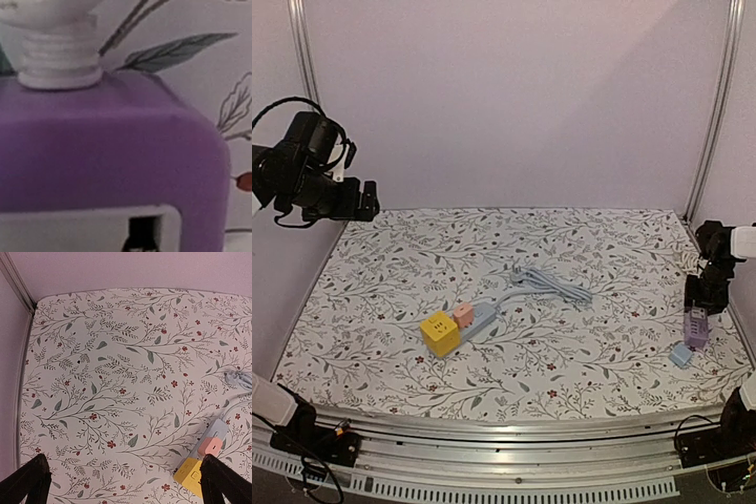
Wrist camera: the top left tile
quick q: point <246, 76> farther from cam than the purple socket block at pixel <64, 243>? -> yes
Is point <114, 232> further back in the scene than point <233, 224>? -> no
Less than 2 in from the camera: is that where point <132, 83> is? -> no
For this image, is the camera closer to point <220, 0> or not, when compared with point <76, 28>? -> no
Point <76, 51> — depth? Report lengths in inches. -> Approximately 2.8 in.
Between point <220, 0> and point <76, 28>, how far is it? Report lengths in inches. -> About 1.7 in apart.
Estimate the distance that separates point <246, 76> and the purple socket block at pixel <64, 243>. Report lengths in inches. -> It comes to 2.5 in.
